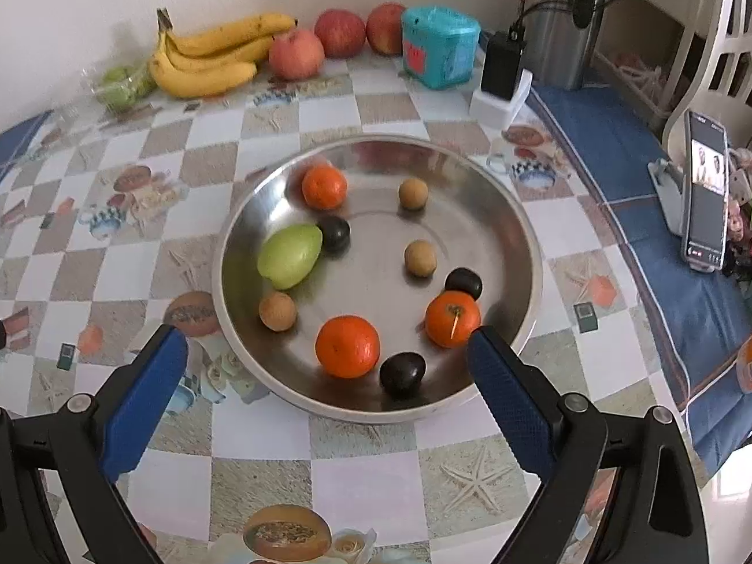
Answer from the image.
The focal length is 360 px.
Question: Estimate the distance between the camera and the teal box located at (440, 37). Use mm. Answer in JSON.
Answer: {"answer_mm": 339}

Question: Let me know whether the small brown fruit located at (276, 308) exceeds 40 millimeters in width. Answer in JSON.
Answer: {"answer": false}

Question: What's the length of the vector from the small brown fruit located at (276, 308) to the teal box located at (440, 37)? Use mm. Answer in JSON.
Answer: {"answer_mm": 330}

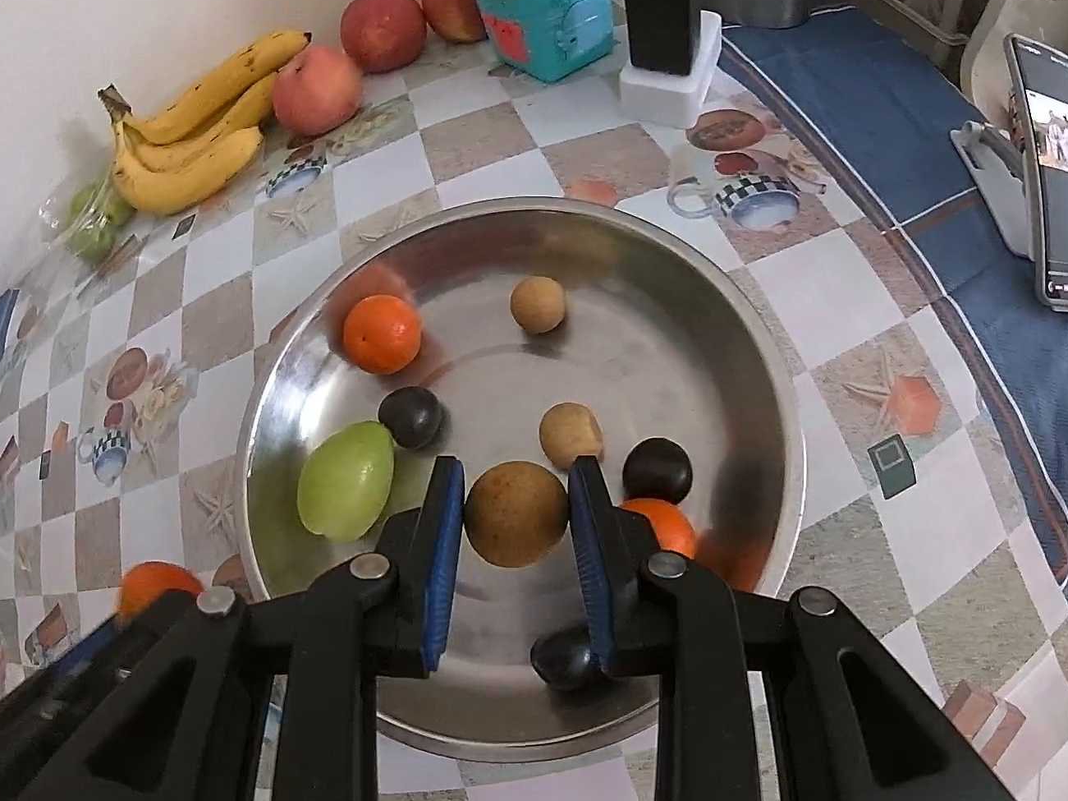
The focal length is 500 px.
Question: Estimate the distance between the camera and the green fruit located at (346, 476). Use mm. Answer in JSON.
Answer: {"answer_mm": 187}

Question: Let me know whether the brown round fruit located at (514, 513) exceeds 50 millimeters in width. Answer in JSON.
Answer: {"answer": false}

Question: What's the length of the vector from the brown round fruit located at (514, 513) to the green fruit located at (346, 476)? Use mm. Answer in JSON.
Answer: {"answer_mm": 101}

